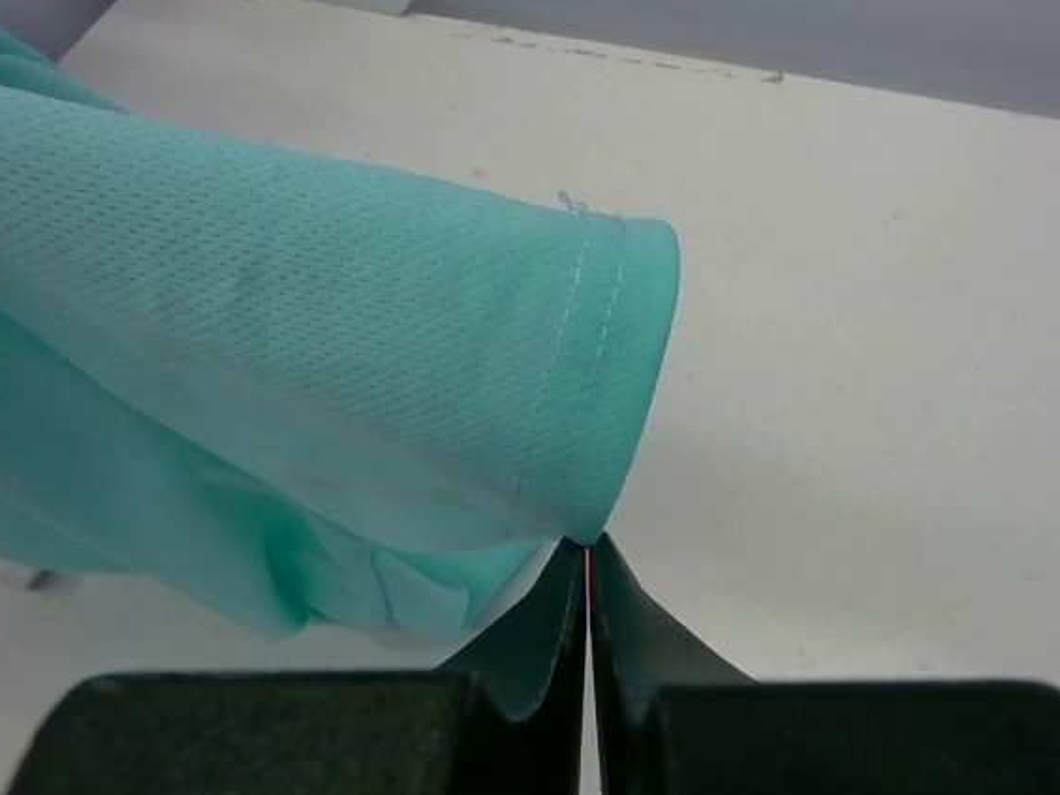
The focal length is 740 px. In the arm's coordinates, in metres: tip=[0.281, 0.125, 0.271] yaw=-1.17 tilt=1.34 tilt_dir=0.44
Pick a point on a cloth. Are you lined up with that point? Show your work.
Cloth: pixel (294, 384)
Spot straight below the gripper: (588, 531)
Offset right in the picture ~ -0.047 m
Offset up in the picture ~ 0.017 m
Picture right, in the arm's axes = (cos(yaw), sin(yaw)) = (cos(-1.17), sin(-1.17)) = (0.390, -0.921)
Picture up, in the arm's axes = (-sin(yaw), cos(yaw)) = (0.921, 0.390)
Move = offset right * picture right + offset up * picture up = -0.047 * (0.390, -0.921) + 0.017 * (0.921, 0.390) = (-0.003, 0.050) m
New position = tip + move = (0.281, 0.125) + (-0.003, 0.050) = (0.278, 0.175) m
Length of the move = sqrt((-0.003)**2 + 0.050**2) = 0.050 m
Lined up (within 0.02 m)? 0.050 >= 0.02, so no
